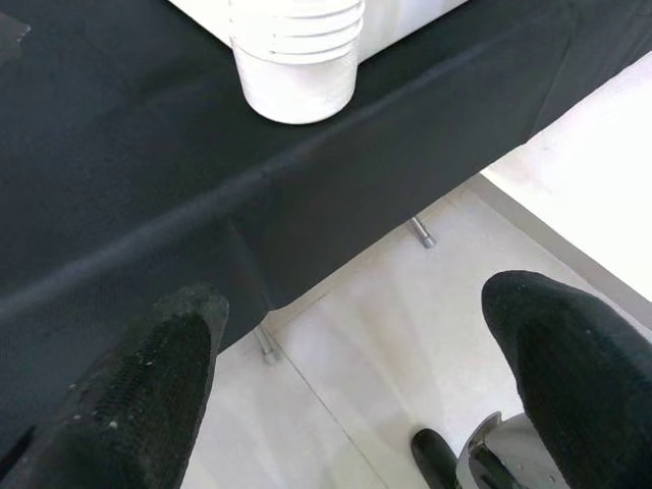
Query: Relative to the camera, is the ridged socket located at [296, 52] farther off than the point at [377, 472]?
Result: No.
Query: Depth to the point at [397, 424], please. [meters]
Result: 0.822
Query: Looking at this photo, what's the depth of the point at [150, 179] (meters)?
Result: 0.247
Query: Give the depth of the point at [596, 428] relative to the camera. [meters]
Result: 0.064
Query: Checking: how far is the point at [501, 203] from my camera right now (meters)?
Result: 1.050
